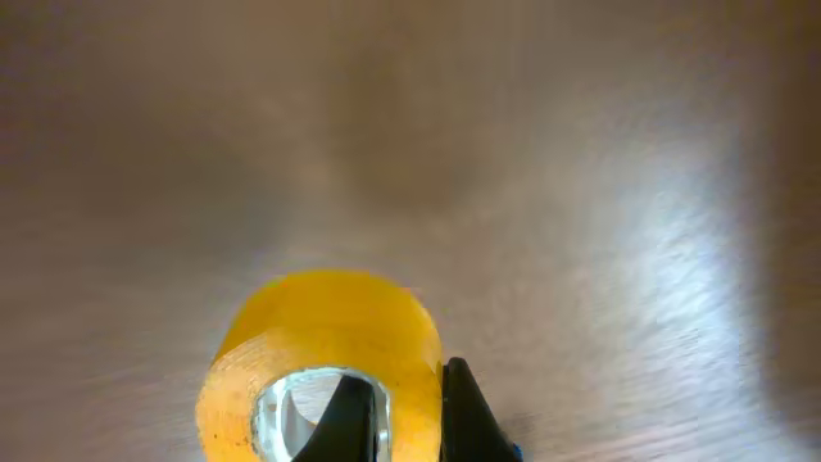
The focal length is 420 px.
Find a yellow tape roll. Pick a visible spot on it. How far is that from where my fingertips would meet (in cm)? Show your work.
Where the fingertips would meet: pixel (407, 379), depth ≈ 9.5 cm
Yellow tape roll: pixel (329, 318), depth ≈ 7.9 cm
Forward = object depth - fingertip depth = 7.9 - 9.5 = -1.6 cm
Right of the fingertips ≈ -1.5 cm
Down from the fingertips ≈ -1.7 cm
Total distance = √(forward² + right² + down²) = √((-1.6)² + (-1.5)² + (-1.7)²) = 2.8 cm
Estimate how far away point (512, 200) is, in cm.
13.0
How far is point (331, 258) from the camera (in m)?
0.14
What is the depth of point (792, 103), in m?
0.12
